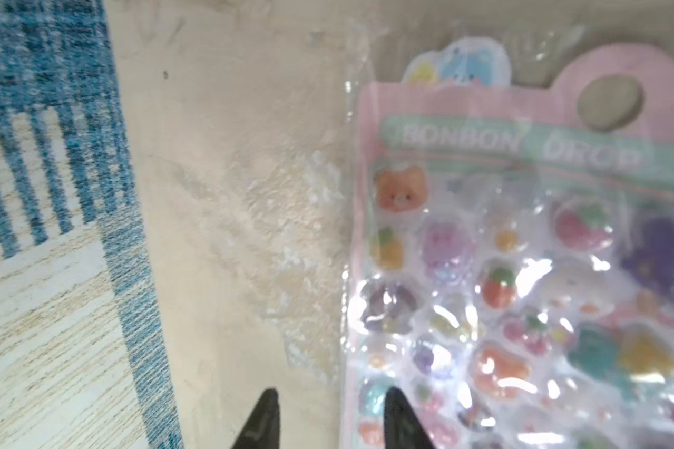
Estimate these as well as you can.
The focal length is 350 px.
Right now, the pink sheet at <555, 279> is 6.3 centimetres from the gripper tips.
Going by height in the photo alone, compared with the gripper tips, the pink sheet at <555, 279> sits higher.
